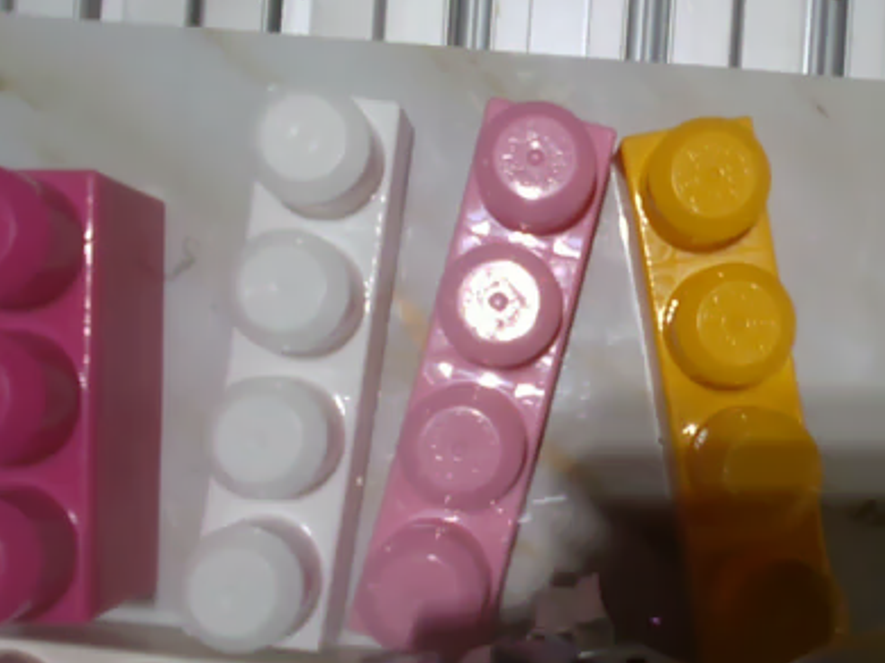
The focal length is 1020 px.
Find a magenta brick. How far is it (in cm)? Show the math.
Position in the image: (30, 548)
Edge pixels: (26, 621), (44, 172)
Size in pixels = √((44 − 26)² + (621 − 172)²) = 449 px
True size ≈ 8.9 cm
Distance from the camera = focal length × true size ÷ size in pixels = 1020 × 8.9 ÷ 449 = 20.2 cm
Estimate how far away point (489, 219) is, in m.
0.223
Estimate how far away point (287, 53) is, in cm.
25.0
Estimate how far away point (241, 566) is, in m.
0.212
